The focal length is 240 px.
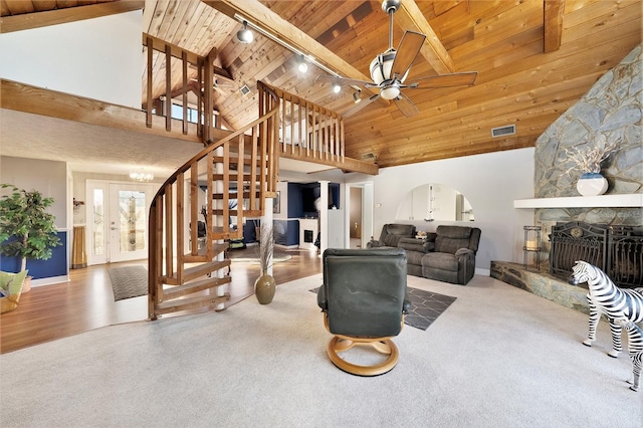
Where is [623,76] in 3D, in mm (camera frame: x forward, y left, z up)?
(3045, -3797, 1725)

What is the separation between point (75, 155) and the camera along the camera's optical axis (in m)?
3.98

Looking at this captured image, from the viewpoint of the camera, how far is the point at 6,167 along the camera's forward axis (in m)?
4.01

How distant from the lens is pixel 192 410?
5.41 feet

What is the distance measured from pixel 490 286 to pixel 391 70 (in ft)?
13.1

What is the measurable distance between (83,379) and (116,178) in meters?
5.72

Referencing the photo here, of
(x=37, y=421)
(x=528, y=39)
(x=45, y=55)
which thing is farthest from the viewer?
(x=528, y=39)

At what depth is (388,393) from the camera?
1.81 metres

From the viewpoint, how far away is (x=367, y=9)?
341 cm

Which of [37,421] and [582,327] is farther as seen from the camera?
[582,327]

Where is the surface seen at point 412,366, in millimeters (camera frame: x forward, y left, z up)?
(2111, -793, -1327)

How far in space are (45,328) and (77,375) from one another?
4.46 feet

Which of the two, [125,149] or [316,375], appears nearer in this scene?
[316,375]

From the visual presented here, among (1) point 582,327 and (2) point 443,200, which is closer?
(1) point 582,327

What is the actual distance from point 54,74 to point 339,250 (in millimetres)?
3611

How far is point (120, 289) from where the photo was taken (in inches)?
159

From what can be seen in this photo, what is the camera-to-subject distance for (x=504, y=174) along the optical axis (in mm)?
4695

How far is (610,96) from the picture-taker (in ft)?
10.5

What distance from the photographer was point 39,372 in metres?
2.02

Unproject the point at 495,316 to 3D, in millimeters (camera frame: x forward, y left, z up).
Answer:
(3057, -2201, -1300)

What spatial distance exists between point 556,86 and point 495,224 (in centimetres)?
246

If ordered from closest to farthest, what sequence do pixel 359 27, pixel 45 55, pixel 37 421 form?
pixel 37 421 < pixel 45 55 < pixel 359 27

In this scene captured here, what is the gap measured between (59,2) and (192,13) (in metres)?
1.58
